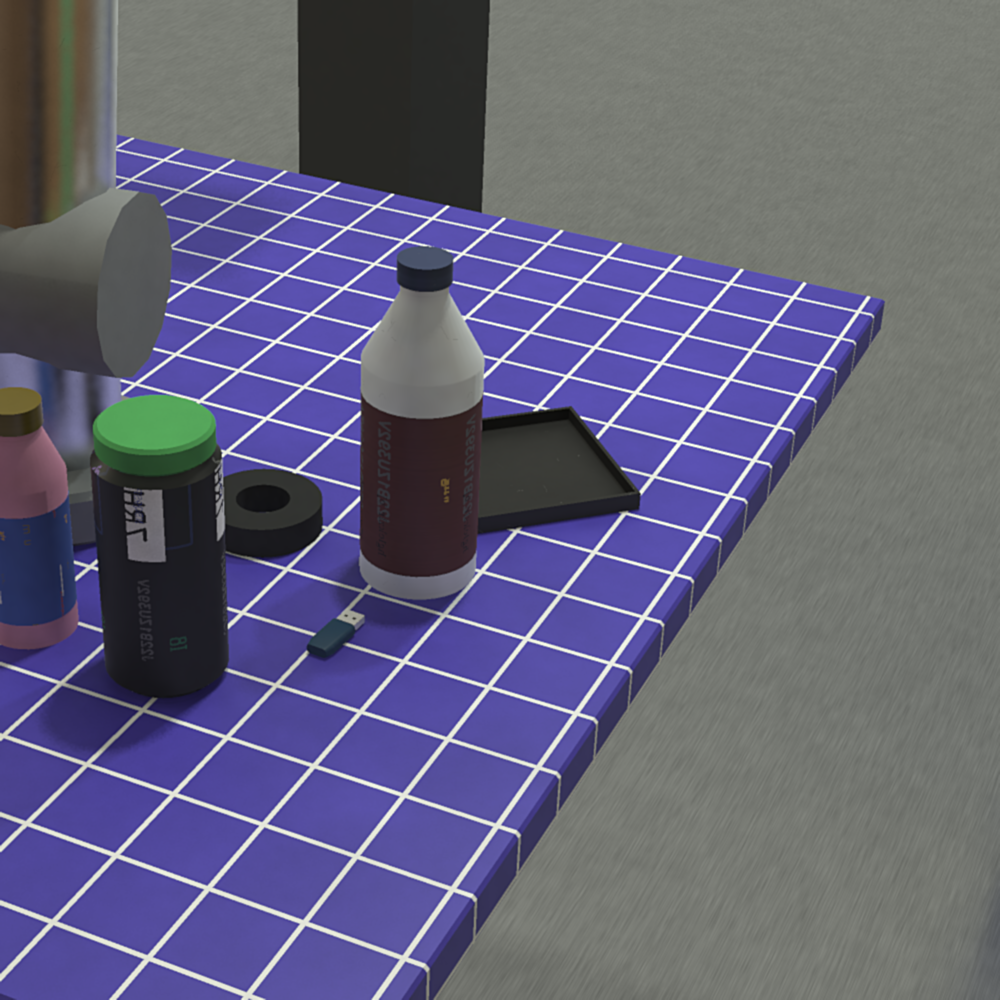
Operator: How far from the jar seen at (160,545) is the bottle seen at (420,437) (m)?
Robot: Roughly 0.16 meters in a straight line.
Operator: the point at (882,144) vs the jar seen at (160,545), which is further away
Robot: the point at (882,144)
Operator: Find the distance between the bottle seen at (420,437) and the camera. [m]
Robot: Its depth is about 1.07 meters.
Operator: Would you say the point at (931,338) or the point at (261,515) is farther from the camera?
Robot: It's the point at (931,338).
